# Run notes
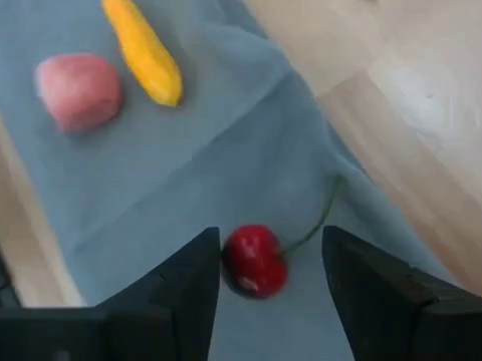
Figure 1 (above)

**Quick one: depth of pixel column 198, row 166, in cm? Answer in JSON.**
{"result_cm": 12.3}

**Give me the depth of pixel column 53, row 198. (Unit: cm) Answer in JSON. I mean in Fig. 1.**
{"result_cm": 14.4}

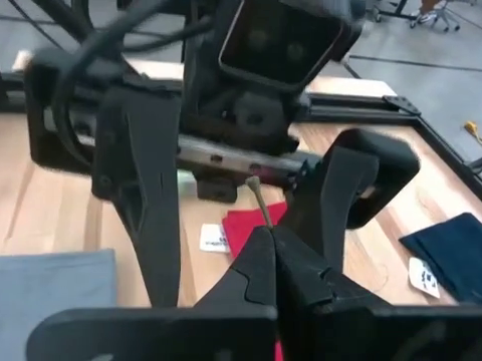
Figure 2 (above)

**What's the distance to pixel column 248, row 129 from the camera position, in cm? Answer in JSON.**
{"result_cm": 15.8}

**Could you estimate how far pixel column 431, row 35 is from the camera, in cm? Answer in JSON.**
{"result_cm": 441.9}

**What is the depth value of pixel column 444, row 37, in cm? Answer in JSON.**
{"result_cm": 445.4}

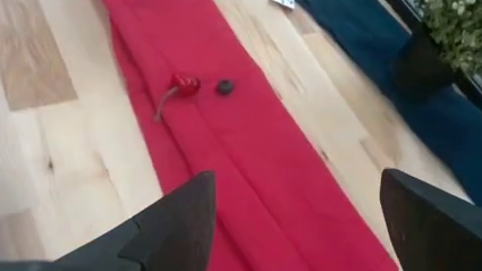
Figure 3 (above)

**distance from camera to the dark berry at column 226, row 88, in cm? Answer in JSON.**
{"result_cm": 34.0}

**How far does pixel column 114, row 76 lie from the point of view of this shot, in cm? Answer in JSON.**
{"result_cm": 31.7}

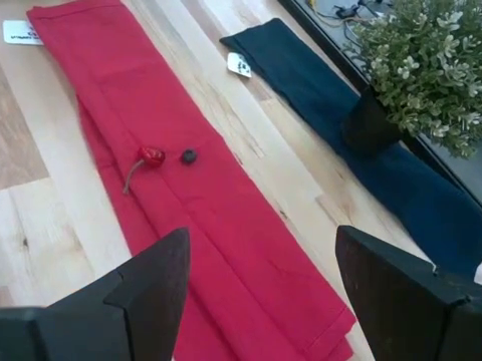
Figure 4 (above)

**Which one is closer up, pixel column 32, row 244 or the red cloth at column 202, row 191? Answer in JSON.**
{"result": "pixel column 32, row 244"}

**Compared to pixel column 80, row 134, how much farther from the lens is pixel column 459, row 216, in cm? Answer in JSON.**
{"result_cm": 13.3}

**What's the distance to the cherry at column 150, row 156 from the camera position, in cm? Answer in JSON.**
{"result_cm": 29.2}

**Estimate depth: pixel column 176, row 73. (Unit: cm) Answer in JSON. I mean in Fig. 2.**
{"result_cm": 59.8}

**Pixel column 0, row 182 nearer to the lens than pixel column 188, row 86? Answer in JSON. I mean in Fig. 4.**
{"result": true}

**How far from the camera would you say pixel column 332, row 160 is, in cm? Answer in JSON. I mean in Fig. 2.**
{"result_cm": 14.7}

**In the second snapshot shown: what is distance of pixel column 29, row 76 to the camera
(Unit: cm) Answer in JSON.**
{"result_cm": 11.9}

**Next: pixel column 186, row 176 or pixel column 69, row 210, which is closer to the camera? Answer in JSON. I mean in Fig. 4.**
{"result": "pixel column 69, row 210"}

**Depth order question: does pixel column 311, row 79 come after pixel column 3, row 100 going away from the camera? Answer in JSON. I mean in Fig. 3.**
{"result": true}

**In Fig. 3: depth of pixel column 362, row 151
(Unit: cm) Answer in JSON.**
{"result_cm": 37.8}

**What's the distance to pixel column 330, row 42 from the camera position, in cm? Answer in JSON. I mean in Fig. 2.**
{"result_cm": 13.7}

